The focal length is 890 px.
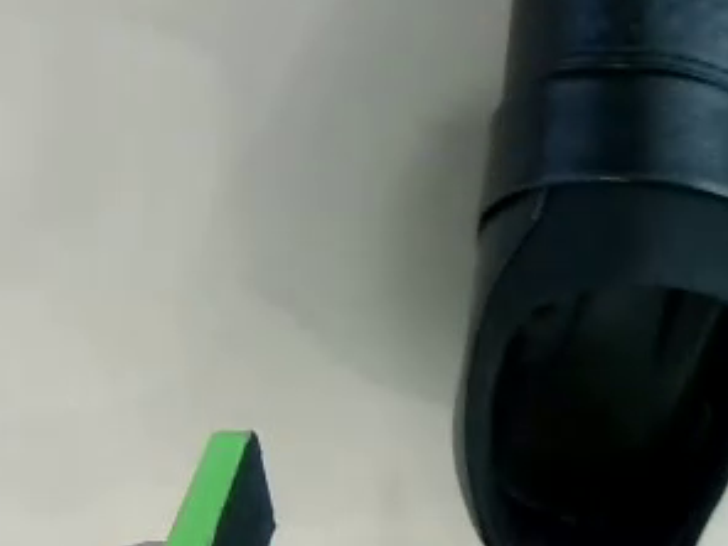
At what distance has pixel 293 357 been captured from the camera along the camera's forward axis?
0.293 meters

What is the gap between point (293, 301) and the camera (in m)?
0.283

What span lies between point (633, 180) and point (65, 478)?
27.4 centimetres

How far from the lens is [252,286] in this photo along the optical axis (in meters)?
0.283

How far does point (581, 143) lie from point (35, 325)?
0.731 ft

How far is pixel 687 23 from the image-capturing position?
0.148 m

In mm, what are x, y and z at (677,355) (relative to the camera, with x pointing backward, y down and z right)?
(-181, 18, 66)

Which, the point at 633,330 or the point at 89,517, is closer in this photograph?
the point at 633,330

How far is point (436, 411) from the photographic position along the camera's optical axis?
0.295 meters

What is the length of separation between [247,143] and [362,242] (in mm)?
45

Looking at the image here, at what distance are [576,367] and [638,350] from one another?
0.014 meters

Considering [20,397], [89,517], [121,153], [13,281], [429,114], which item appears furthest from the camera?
[89,517]

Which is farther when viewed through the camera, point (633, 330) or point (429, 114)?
point (429, 114)

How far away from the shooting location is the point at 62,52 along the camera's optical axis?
255 mm

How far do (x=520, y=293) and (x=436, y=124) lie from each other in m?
0.100

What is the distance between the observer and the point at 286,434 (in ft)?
1.015

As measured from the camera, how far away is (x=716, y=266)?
0.477ft

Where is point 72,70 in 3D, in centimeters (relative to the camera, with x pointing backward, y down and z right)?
(-25.8, -5.9, -9.0)

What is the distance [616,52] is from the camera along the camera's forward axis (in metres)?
0.153

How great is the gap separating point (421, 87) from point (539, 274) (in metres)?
0.103

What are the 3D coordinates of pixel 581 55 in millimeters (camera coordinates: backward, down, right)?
(-157, -40, 40)

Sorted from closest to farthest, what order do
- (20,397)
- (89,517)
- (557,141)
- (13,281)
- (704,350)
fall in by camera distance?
(557,141)
(704,350)
(13,281)
(20,397)
(89,517)

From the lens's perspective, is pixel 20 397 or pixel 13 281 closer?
pixel 13 281
